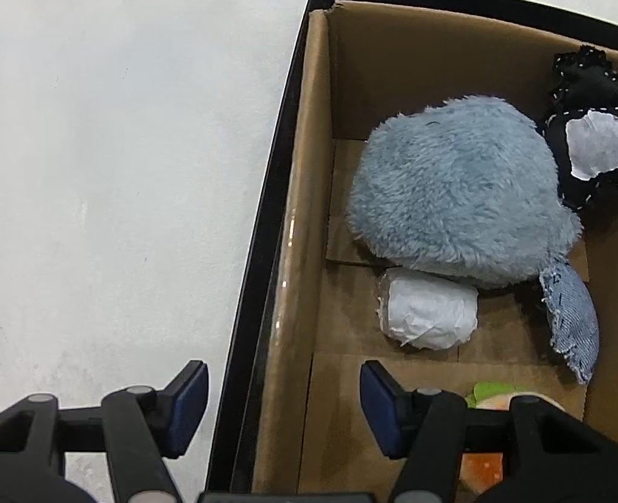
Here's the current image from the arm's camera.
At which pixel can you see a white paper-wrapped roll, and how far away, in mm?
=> 428,307, 167 millimeters
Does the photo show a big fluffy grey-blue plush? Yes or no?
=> Yes
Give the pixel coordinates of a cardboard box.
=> 304,222
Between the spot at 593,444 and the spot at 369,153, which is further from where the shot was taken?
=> The spot at 369,153
